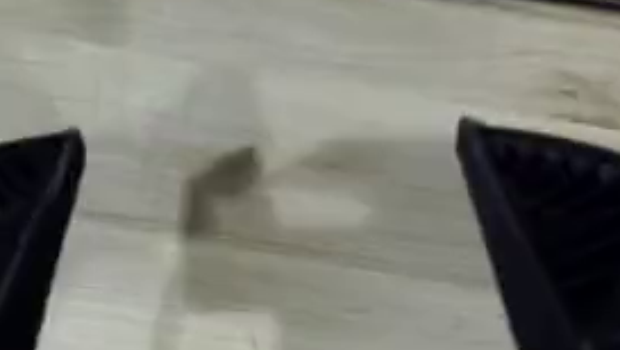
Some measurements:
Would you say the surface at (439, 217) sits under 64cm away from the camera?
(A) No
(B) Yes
B
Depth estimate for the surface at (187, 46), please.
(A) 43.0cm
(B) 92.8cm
A
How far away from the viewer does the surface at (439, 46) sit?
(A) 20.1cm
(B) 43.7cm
B
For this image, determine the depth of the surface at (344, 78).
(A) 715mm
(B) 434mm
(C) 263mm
B
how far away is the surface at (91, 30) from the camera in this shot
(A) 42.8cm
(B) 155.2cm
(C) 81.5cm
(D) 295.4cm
A
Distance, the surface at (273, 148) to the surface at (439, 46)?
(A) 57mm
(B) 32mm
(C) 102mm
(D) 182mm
C
